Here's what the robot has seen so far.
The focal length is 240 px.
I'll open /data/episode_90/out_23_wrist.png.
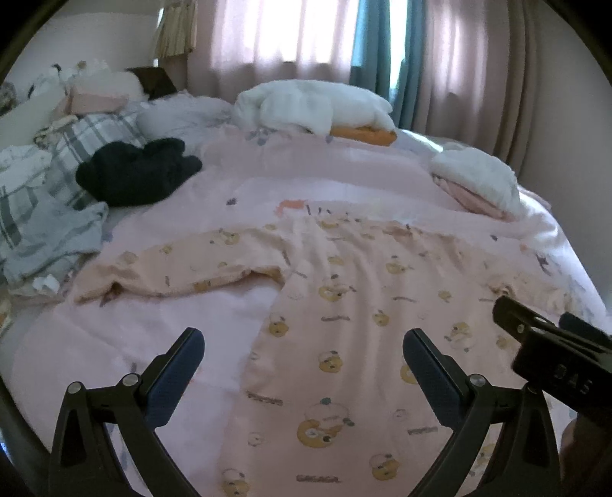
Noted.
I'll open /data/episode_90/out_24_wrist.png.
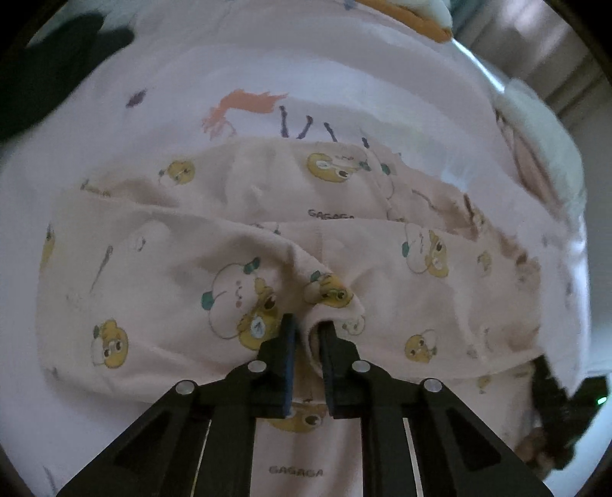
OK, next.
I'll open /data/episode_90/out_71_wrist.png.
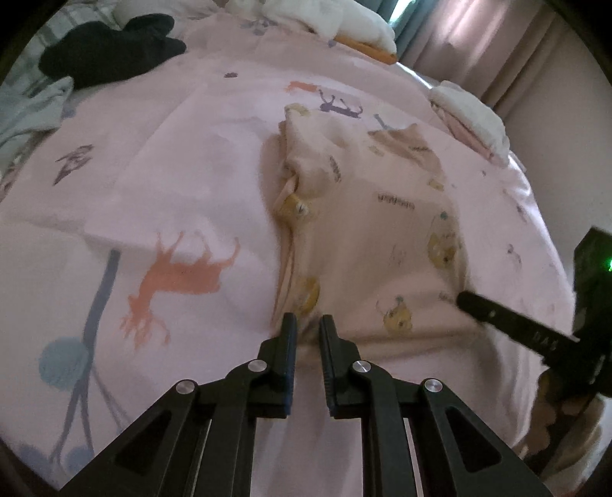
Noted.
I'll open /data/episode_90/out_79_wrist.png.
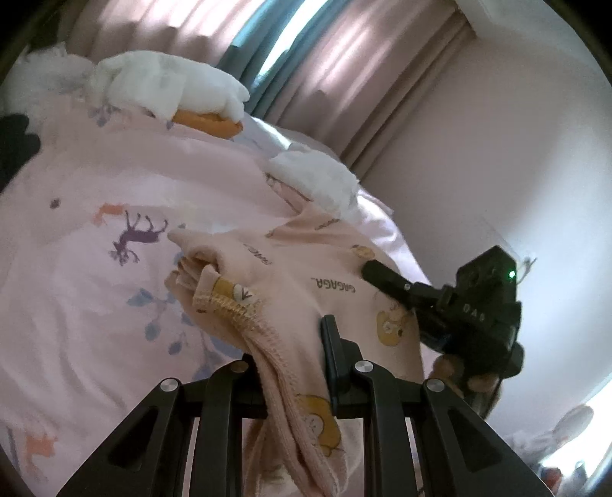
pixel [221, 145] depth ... 52.7 cm
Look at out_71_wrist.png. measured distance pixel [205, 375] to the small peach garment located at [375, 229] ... 12.7 cm
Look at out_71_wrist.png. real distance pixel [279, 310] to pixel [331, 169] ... 10.2 cm
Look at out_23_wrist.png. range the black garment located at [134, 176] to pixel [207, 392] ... 47.3 cm
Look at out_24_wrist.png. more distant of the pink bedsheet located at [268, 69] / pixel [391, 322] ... The pink bedsheet located at [268, 69]
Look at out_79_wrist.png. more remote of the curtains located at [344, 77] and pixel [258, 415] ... The curtains located at [344, 77]
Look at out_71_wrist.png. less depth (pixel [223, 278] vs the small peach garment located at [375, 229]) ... Pixel [223, 278]
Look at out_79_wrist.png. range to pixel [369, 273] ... 17.0 cm
